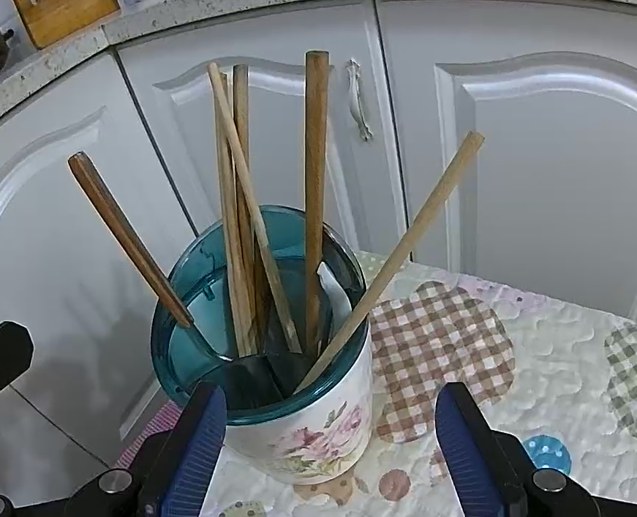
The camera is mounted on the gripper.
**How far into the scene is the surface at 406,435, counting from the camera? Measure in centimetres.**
Looks like 28.6 centimetres.

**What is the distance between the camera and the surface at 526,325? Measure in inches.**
About 12.8 inches.

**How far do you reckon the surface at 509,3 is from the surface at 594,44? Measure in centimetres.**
approx 9.3 centimetres

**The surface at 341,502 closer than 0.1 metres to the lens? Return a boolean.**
false

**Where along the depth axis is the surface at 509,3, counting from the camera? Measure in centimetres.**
About 36.1 centimetres.

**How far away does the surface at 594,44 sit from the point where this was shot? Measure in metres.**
Depth: 0.346 metres.

